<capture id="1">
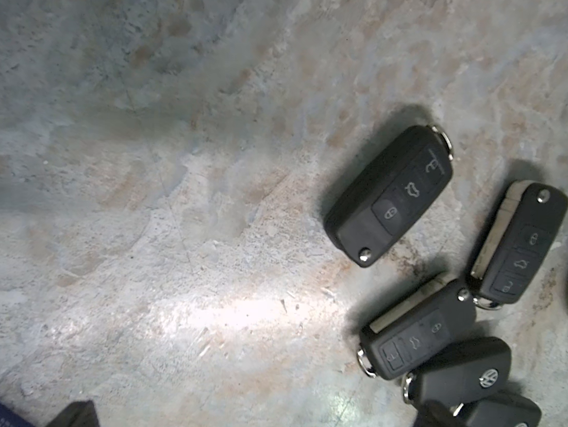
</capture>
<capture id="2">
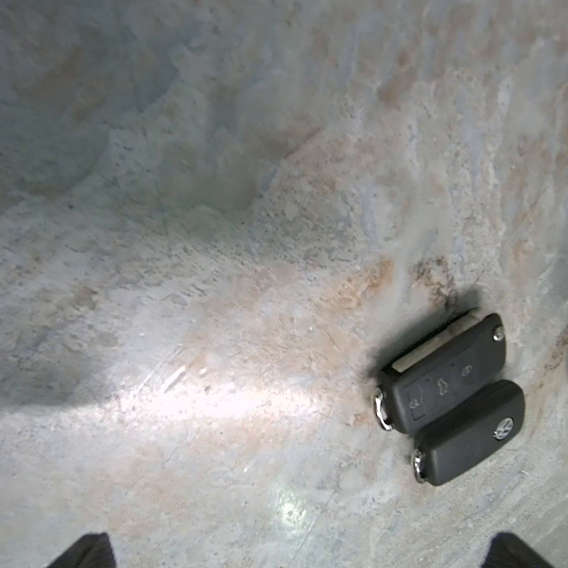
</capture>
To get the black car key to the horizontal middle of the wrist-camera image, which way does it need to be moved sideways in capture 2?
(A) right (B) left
B
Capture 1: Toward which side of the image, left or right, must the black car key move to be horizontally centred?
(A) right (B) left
B
